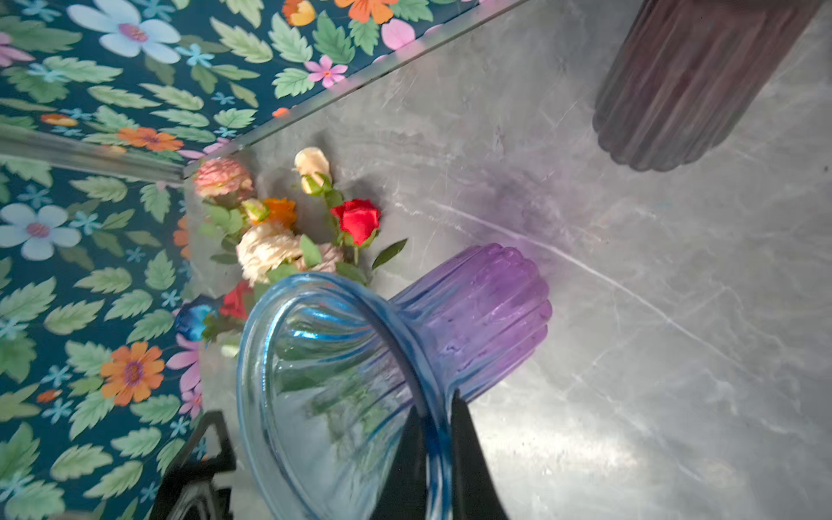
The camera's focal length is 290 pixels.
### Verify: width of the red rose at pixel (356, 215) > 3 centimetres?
yes

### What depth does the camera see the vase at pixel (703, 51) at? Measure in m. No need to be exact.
0.14

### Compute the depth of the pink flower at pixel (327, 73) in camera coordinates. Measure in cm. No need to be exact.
43

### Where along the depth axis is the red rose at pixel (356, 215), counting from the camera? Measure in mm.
364

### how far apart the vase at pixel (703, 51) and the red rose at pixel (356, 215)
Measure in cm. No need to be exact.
32

